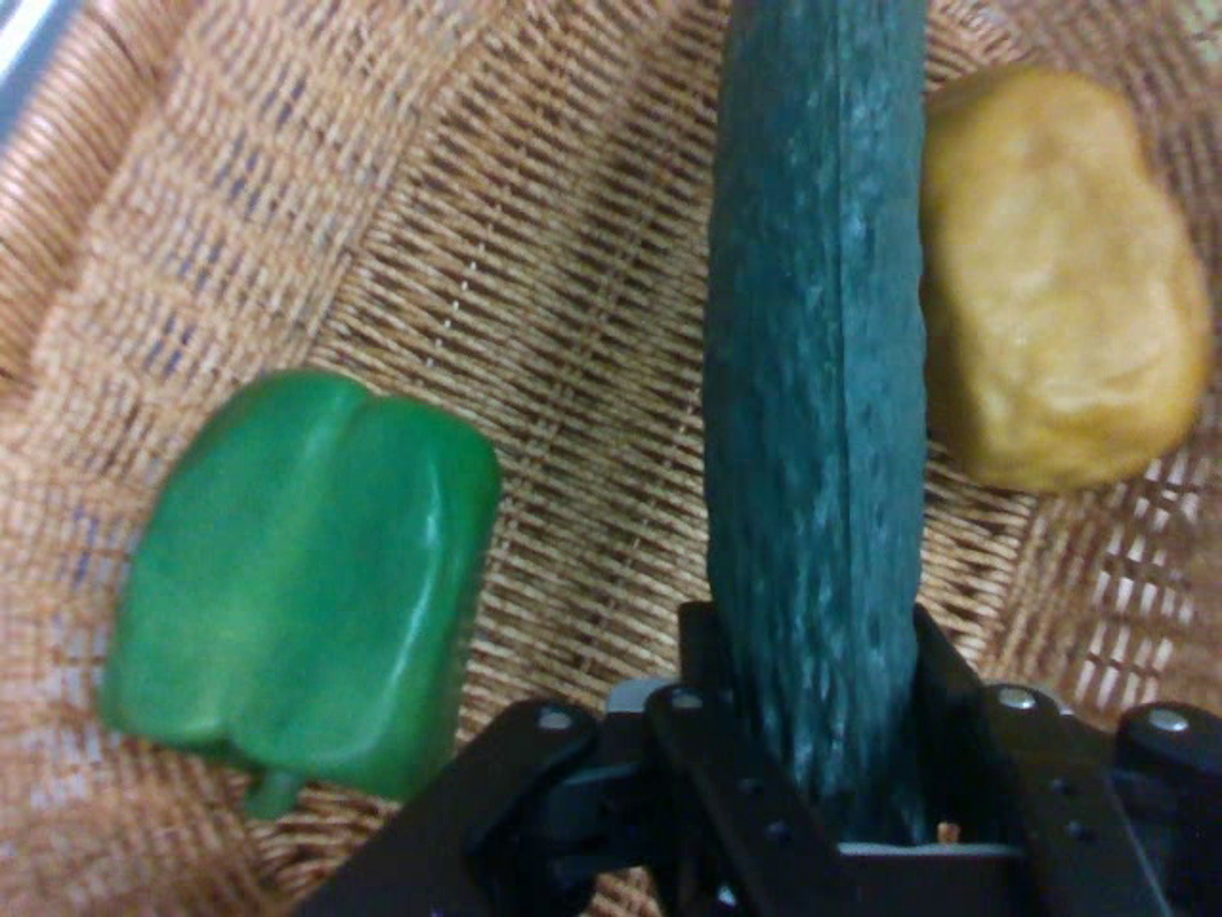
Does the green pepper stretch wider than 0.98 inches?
Yes.
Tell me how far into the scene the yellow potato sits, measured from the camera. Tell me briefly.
It's about 9.0 inches away.
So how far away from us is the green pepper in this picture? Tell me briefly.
Approximately 8.0 inches.
